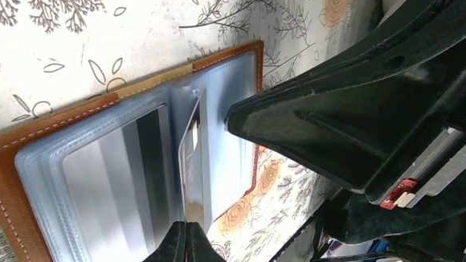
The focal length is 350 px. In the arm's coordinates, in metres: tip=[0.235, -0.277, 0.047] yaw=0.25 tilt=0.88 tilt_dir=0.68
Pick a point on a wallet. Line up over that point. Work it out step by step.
Wallet: pixel (130, 163)
Where the gripper would land: (145, 200)
Gap right in the image ≈ -0.007 m
Gap up in the image ≈ 0.022 m
Image right, in the arm's axes = (cos(yaw), sin(yaw)) = (cos(0.25), sin(0.25)) = (0.969, 0.247)
Image up, in the arm's axes = (-sin(yaw), cos(yaw)) = (-0.247, 0.969)
Move = gap right × image right + gap up × image up = -0.007 × (0.969, 0.247) + 0.022 × (-0.247, 0.969) = (-0.012, 0.020) m
New position = tip + move = (0.235, -0.277) + (-0.012, 0.020) = (0.223, -0.257) m
Length of the move = √((-0.012)² + 0.020²) = 0.023 m
Lined up already (within 0.02 m)? 0.023 ≥ 0.02, so no
